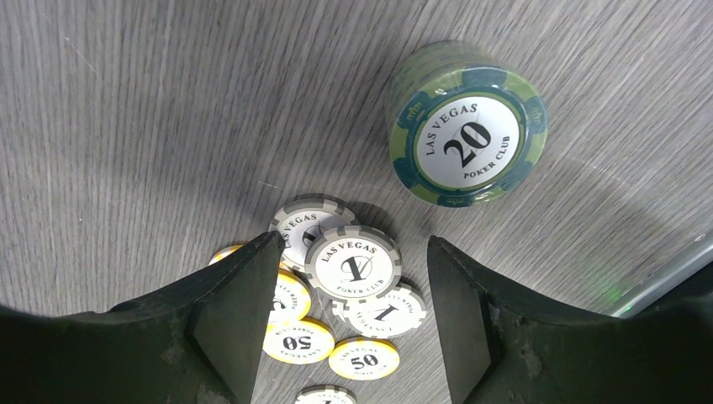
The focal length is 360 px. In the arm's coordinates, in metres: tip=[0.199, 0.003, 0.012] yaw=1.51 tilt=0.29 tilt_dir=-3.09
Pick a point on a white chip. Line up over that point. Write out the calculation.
White chip: pixel (308, 216)
Spot straight below the gripper: (351, 244)
Gap right in the picture ≈ -0.018 m
Gap up in the picture ≈ 0.012 m
Picture right, in the arm's axes = (cos(yaw), sin(yaw)) = (cos(1.51), sin(1.51)) = (0.061, 0.998)
Picture up, in the arm's axes = (-sin(yaw), cos(yaw)) = (-0.998, 0.061)
Move = gap right * picture right + gap up * picture up = -0.018 * (0.061, 0.998) + 0.012 * (-0.998, 0.061) = (-0.013, -0.017) m
New position = tip + move = (0.199, 0.003) + (-0.013, -0.017) = (0.186, -0.014) m
Distance to move = sqrt((-0.013)^2 + (-0.017)^2) = 0.021 m
Lined up already (within 0.02 m)? 0.021 >= 0.02, so no
